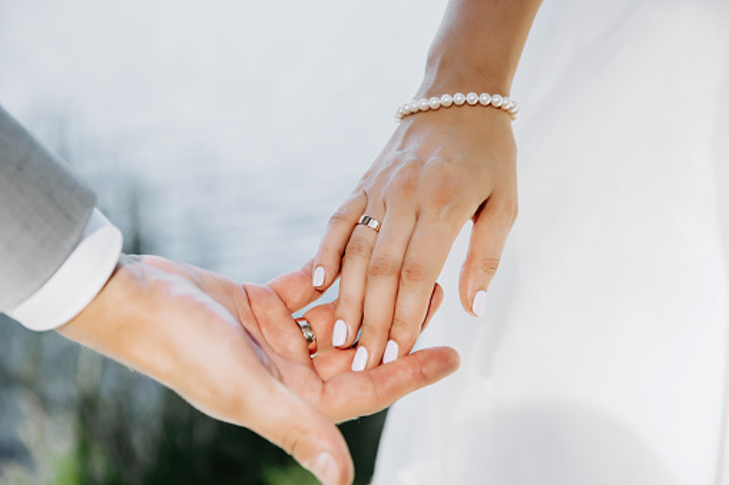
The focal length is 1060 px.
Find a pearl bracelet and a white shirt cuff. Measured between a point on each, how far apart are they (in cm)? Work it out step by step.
Pearl bracelet: at (459, 102), depth ≈ 68.5 cm
White shirt cuff: at (73, 278), depth ≈ 52.0 cm
Gap across the image ≈ 23.0 cm
Depth gap = 68.5 - 52.0 = 16.5 cm
Straight-line distance = √(gap across the image² + depth gap²) = √(23.0² + 16.5²) = 28.3 cm
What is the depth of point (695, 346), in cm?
57.6
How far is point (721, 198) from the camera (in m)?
0.585
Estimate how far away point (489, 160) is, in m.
0.661
